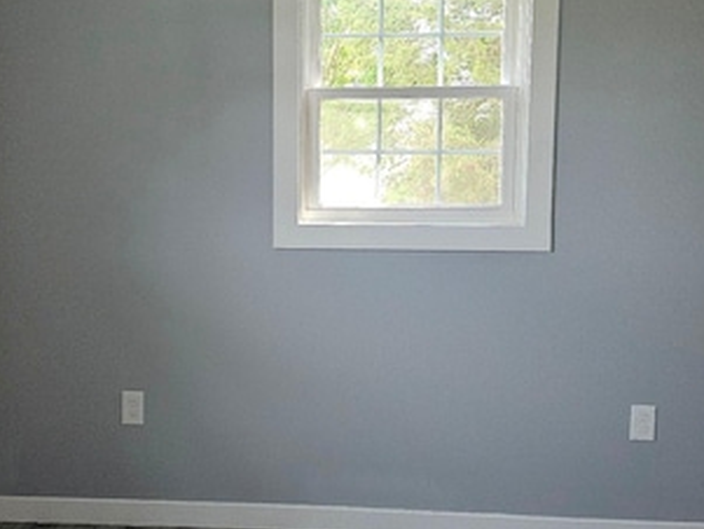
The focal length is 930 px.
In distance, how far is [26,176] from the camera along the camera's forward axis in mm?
3331

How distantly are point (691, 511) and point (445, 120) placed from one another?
5.39ft

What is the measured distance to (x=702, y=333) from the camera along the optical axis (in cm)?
342

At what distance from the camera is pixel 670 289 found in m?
3.40

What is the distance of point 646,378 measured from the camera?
136 inches

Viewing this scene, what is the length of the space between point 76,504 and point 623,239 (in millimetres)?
2234

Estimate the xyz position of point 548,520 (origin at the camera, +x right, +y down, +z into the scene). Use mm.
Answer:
(698, 924, 3507)

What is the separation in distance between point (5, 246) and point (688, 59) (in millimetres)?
2509

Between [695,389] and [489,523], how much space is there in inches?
34.1

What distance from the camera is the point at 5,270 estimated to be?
3.38m

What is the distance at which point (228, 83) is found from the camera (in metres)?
3.30

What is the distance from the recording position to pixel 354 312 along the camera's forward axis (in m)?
3.42

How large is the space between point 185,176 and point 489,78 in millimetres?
1148

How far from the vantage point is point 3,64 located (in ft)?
10.8

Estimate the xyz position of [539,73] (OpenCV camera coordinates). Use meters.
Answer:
(0.64, -0.66, 3.28)

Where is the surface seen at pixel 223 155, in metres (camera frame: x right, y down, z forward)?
(-0.47, -0.40, 3.34)

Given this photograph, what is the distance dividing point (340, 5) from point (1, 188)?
1.42 meters

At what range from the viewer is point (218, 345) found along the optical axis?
11.3 feet
